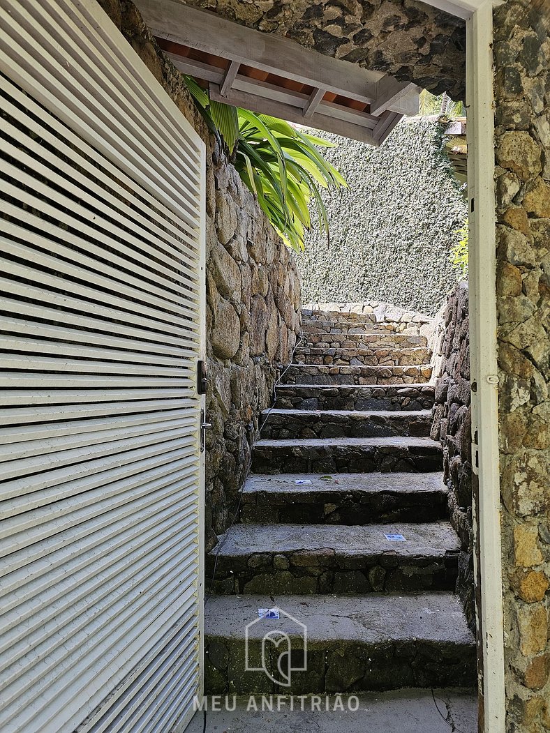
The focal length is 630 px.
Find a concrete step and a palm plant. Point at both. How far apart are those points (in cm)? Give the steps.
Concrete step: at (338, 644), depth ≈ 243.8 cm
Palm plant: at (273, 164), depth ≈ 366.4 cm
Difference in the image plane ≈ 227.6 cm
Depth difference = 366.4 − 243.8 = 122.6 cm
Distance = √(difference in the image plane² + depth difference²) = √(227.6² + 122.6²) = 258.5 cm
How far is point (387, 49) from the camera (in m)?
1.936
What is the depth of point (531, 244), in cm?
183.2
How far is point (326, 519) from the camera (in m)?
3.165
